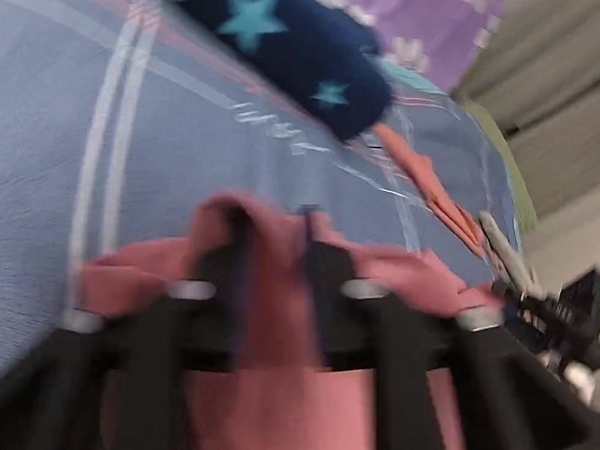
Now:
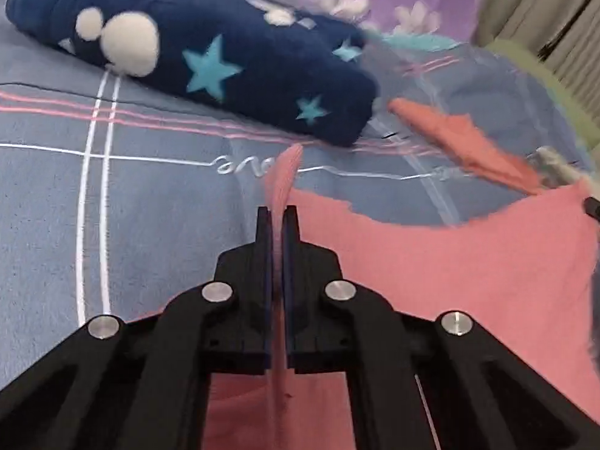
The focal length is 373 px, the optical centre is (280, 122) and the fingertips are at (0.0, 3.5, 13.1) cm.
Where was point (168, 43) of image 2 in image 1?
out of view
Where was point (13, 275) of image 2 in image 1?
[8, 149]
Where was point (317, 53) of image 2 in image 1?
[352, 46]
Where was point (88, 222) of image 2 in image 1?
[107, 119]
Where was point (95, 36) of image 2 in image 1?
out of view
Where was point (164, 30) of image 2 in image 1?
out of view
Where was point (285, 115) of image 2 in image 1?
[303, 89]
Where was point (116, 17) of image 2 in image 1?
out of view
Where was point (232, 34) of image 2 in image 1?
out of view
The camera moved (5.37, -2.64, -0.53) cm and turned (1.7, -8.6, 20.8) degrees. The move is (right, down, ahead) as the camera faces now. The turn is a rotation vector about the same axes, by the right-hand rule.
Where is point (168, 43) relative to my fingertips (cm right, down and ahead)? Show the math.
In image 1: out of view, so can't triangulate
Depth by eye ~ 31.0 cm
Right of the camera ~ -9.8 cm
Down from the camera ~ -6.9 cm
Offset = (right, down, depth) - fingertips = (-9.8, -6.9, 31.0) - (0.0, 3.5, 13.1) = (-9.8, -10.4, 17.9) cm
Between the fingers? no
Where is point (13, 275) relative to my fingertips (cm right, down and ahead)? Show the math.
In image 1: (8, 149)
Lens distortion: too large to triangulate
Depth by eye ~ 13.8 cm
Right of the camera ~ -13.2 cm
Down from the camera ~ 7.5 cm
Offset = (right, down, depth) - fingertips = (-13.2, 7.5, 13.8) - (0.0, 3.5, 13.1) = (-13.2, 4.0, 0.7) cm
Between the fingers? no
